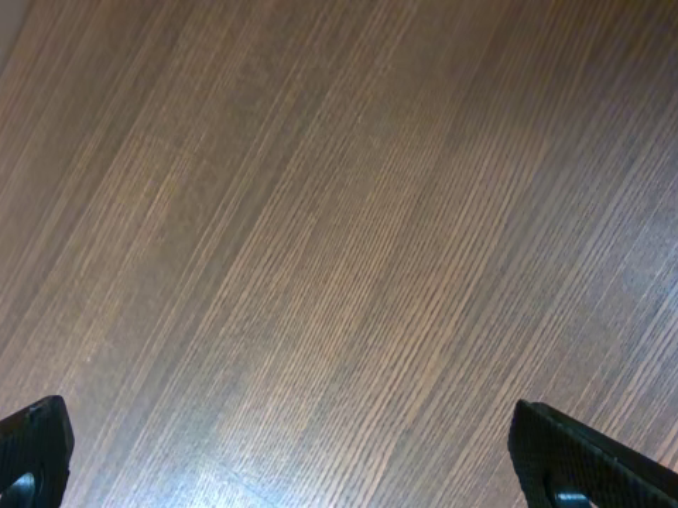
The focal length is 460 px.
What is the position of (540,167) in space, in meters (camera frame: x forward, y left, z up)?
(0.268, -0.113, 0.049)

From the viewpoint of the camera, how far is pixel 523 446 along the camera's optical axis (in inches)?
3.73

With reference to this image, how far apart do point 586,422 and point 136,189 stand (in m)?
0.310

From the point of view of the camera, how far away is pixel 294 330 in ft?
0.926

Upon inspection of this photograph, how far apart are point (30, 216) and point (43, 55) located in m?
0.129

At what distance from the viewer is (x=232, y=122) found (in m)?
0.305

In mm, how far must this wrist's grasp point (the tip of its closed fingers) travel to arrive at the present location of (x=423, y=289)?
186

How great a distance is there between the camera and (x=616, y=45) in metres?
0.268

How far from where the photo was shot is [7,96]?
341 mm

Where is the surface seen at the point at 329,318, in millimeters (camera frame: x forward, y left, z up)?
(279, 6, -39)

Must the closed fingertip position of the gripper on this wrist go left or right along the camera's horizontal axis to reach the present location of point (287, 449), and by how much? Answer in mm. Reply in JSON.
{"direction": "left", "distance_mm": 24}

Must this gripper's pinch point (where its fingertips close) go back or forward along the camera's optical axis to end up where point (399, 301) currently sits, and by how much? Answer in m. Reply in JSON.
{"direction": "forward", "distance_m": 0.179}

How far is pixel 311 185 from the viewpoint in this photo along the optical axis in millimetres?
290

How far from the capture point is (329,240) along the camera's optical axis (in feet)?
0.933

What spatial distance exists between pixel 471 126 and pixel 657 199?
105mm

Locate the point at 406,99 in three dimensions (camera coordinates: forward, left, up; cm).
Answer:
(28.6, -4.1, 9.5)

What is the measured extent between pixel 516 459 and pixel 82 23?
40.1 centimetres

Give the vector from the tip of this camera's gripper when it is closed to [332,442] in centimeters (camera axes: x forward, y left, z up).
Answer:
(17.7, -0.4, -7.7)

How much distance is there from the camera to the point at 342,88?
294 millimetres

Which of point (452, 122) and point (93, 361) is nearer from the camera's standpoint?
point (452, 122)

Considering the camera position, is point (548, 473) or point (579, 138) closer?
point (548, 473)

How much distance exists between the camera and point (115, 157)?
0.318 meters

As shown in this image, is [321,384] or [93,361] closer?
[321,384]

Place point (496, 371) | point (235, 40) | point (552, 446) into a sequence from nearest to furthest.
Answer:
point (552, 446), point (496, 371), point (235, 40)

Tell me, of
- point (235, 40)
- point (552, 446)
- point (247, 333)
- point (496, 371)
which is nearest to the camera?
point (552, 446)

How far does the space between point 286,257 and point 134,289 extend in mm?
110

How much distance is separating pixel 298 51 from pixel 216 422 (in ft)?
0.812
